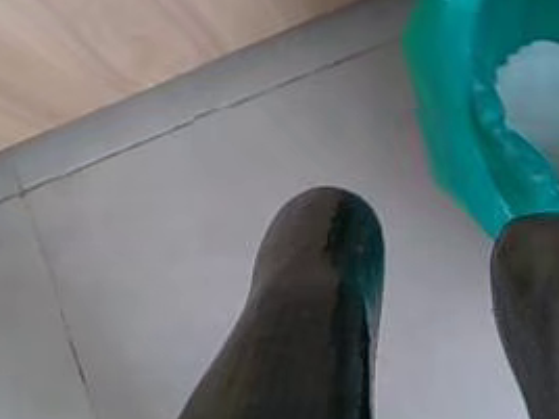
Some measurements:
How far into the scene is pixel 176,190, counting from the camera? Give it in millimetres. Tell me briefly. The depth is 678 mm.
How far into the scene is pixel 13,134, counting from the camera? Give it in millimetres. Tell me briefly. The depth is 654 mm.
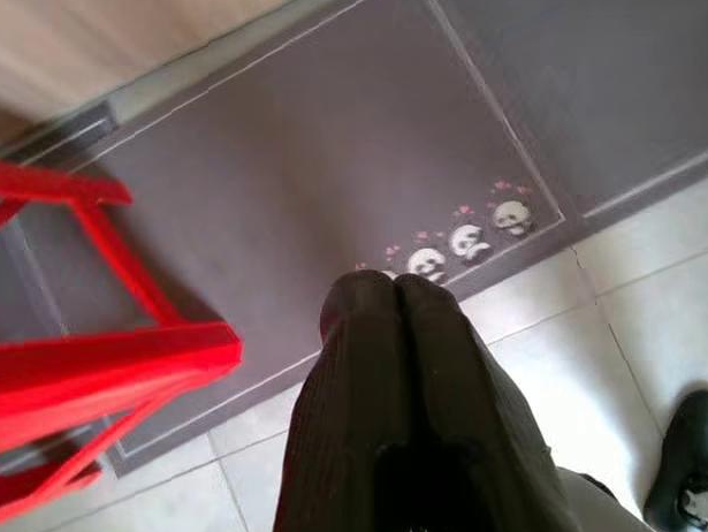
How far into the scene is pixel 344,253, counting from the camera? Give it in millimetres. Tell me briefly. The depth is 641 mm.
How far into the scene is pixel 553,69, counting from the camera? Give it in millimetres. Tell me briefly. The depth is 623 mm.
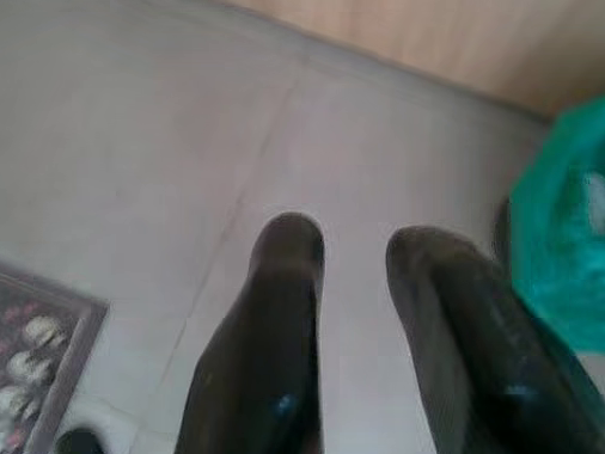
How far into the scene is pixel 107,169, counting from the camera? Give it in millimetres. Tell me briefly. The depth is 724 mm.
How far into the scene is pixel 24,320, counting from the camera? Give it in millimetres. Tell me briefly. The depth is 667 mm.
